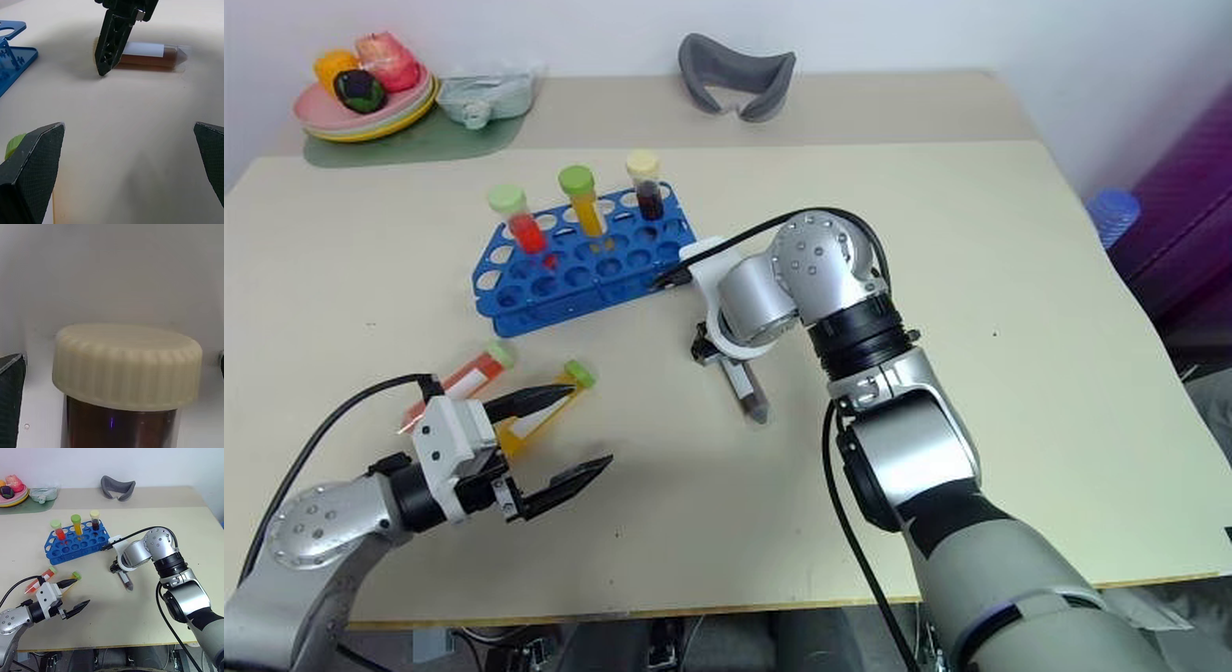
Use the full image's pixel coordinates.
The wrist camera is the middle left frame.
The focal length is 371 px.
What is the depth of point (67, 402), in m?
0.087
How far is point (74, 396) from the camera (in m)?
0.079
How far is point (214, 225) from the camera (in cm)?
9.0
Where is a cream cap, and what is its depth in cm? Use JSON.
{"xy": [126, 367], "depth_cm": 7.4}
